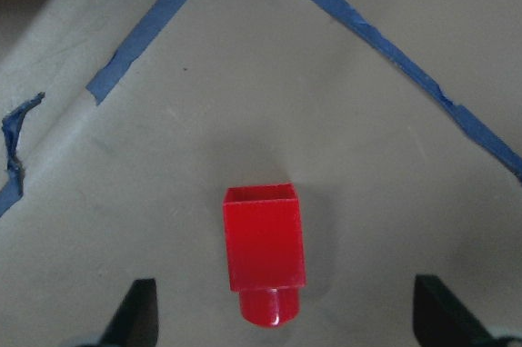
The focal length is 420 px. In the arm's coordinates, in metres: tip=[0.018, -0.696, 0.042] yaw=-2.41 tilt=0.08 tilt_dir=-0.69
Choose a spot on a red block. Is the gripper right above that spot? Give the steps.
Red block: pixel (263, 229)
Going straight down, the gripper lands at: (282, 280)
Error right in the image ≈ -0.007 m
Error up in the image ≈ 0.021 m
Image right, in the arm's axes = (cos(yaw), sin(yaw)) = (cos(-2.41), sin(-2.41)) = (-0.744, -0.668)
Image up, in the arm's axes = (-sin(yaw), cos(yaw)) = (0.668, -0.744)
Move = error right * image right + error up * image up = -0.007 * (-0.744, -0.668) + 0.021 * (0.668, -0.744) = (0.019, -0.011) m
Goal = tip + move = (0.018, -0.696) + (0.019, -0.011) = (0.037, -0.707) m
Distance to move = sqrt(0.019^2 + (-0.011)^2) = 0.022 m
Lined up (within 0.02 m)? 0.022 >= 0.02, so no
